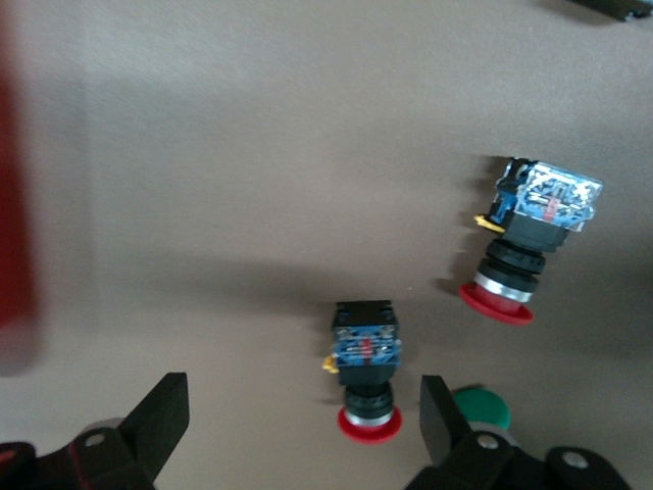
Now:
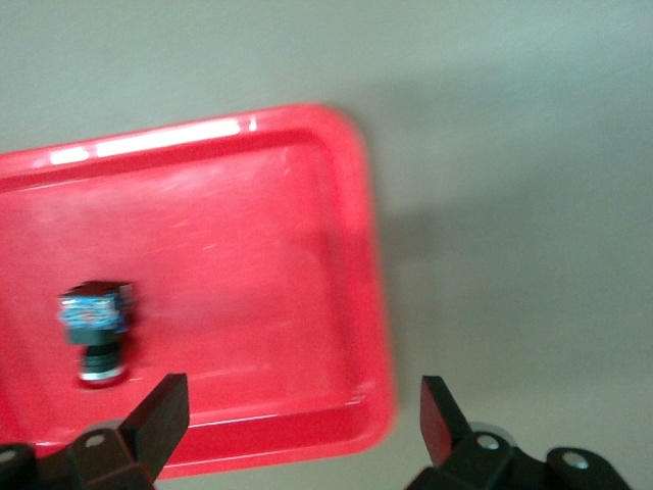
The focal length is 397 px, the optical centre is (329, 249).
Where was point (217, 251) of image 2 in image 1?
out of view
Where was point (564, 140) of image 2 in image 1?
[270, 61]
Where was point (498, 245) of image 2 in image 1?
[170, 186]
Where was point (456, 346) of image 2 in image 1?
[112, 307]
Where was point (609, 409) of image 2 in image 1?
[304, 446]
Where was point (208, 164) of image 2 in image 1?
out of view
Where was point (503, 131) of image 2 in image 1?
[184, 18]
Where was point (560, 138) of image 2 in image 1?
[264, 56]
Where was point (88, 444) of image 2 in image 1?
on the gripper
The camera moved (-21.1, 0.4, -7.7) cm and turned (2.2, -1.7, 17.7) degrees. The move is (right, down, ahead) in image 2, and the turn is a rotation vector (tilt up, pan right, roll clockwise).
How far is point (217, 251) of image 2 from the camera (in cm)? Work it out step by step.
Match in image 1: out of view, so can't triangulate
Depth ≈ 28.9 cm
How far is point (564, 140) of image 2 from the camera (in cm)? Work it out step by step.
Match in image 1: (270, 61)
Lens distortion: small
Corrected for the turn = (270, 61) rotated by (-2.2, 1.7, -17.7) degrees = (232, 104)
Shift in x = 232 - 564 = -332 px
Pixels from centre = 232 - 329 = -97 px
Depth = (focal length * move right - pixels from centre * move ahead) / shift = (397 * (-21.1) - (-97) * (-7.7)) / (-332) = (-8376.7 - 746.9) / (-332) = -9123.6 / (-332) = 27.5 cm
